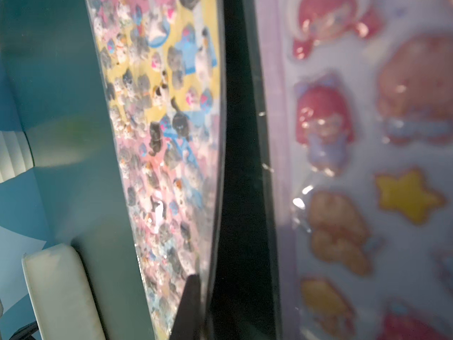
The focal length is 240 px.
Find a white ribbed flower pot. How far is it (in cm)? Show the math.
Position in the image: (3, 166)
Opposite edges: (1, 131), (4, 181)
Apparent size = √((4 - 1)² + (181 - 131)²) = 50 px
Real size ≈ 11.2 cm
Depth = focal length · real size / apparent size = 240 · 11.2 / 50 = 53.8 cm
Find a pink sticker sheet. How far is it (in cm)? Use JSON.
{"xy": [164, 117], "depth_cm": 9.7}
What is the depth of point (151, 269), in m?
0.14
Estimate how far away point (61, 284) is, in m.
0.34
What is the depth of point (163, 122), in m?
0.10
